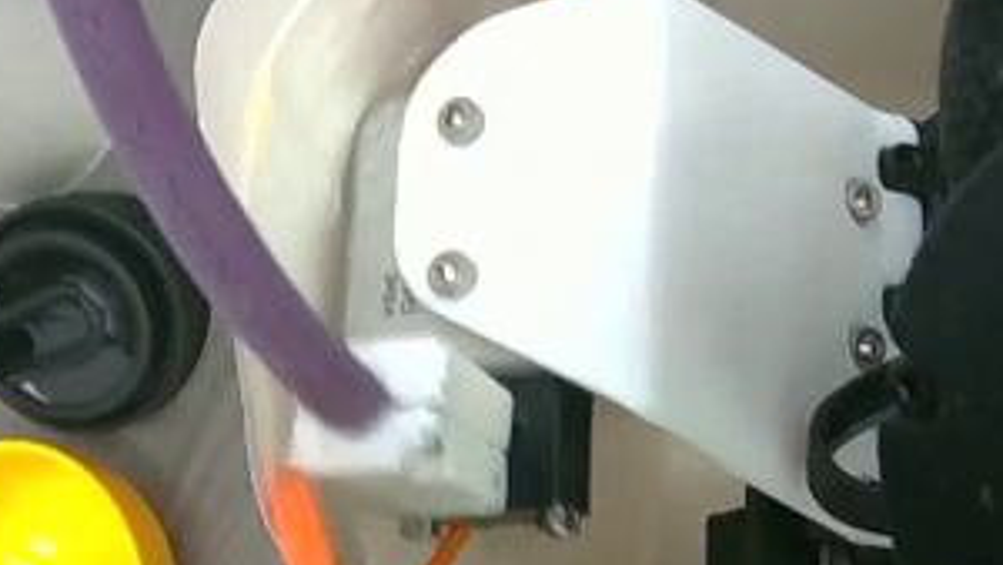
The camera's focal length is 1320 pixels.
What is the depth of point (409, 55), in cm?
18.0
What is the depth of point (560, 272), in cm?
14.9
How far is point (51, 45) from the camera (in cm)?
47.3
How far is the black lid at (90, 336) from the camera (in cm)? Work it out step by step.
Physical size ≈ 8.7 cm
Endpoints: (12, 214), (142, 416)
Size in pixels = √((142 - 12)² + (416 - 214)²) = 240 px
Distance = focal length × physical size / size in pixels = 1320 × 8.7 / 240 = 47.8 cm
